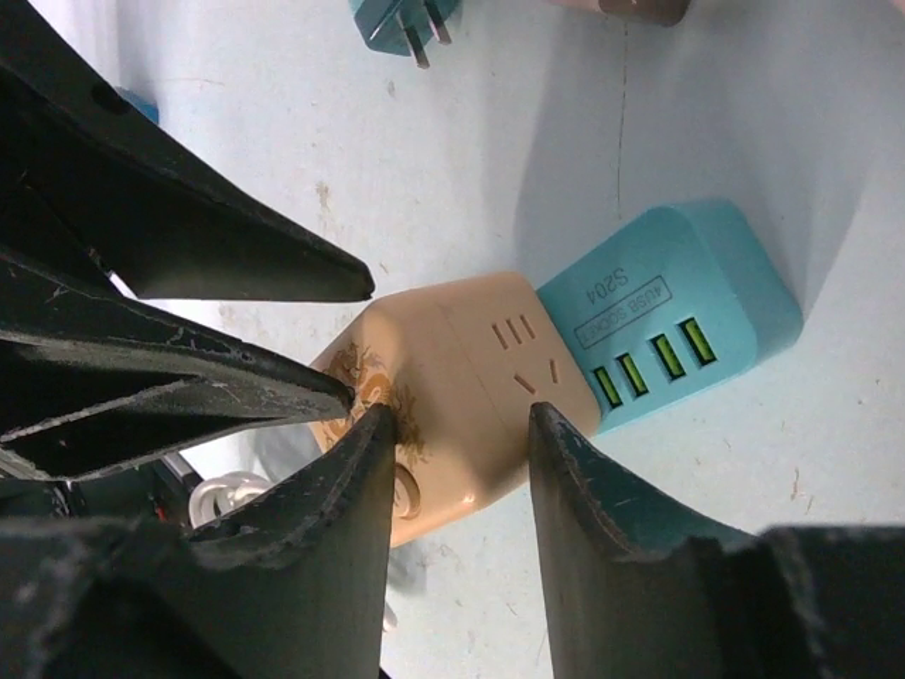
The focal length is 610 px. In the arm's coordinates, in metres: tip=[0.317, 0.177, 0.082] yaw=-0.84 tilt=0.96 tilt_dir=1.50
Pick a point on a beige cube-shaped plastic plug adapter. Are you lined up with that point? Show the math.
Beige cube-shaped plastic plug adapter: at (450, 352)
Going straight down, the gripper lands at: (463, 413)
Offset right in the picture ≈ -0.006 m
Offset up in the picture ≈ 0.014 m
Picture right, in the arm's axes = (cos(yaw), sin(yaw)) = (cos(-0.84), sin(-0.84)) = (0.667, -0.745)
Picture up, in the arm's axes = (-sin(yaw), cos(yaw)) = (0.745, 0.667)
Move = offset right × picture right + offset up × picture up = -0.006 × (0.667, -0.745) + 0.014 × (0.745, 0.667) = (0.006, 0.014) m
Target = tip + move = (0.317, 0.177) + (0.006, 0.014) = (0.323, 0.191) m
Distance to move = √(0.006² + 0.014²) = 0.015 m
Lined up (within 0.02 m)? 0.015 < 0.02, so yes
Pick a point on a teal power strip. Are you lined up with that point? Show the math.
Teal power strip: at (670, 307)
Going straight down, the gripper lands at: (463, 413)
Offset right in the picture ≈ 0.028 m
Offset up in the picture ≈ 0.023 m
Picture right, in the arm's axes = (cos(yaw), sin(yaw)) = (cos(-0.84), sin(-0.84)) = (0.667, -0.745)
Picture up, in the arm's axes = (-sin(yaw), cos(yaw)) = (0.745, 0.667)
Move = offset right × picture right + offset up × picture up = 0.028 × (0.667, -0.745) + 0.023 × (0.745, 0.667) = (0.036, -0.006) m
Target = tip + move = (0.317, 0.177) + (0.036, -0.006) = (0.353, 0.171) m
Distance to move = √(0.036² + (-0.006)²) = 0.036 m
Lined up (within 0.02 m)? 0.036 ≥ 0.02, so no
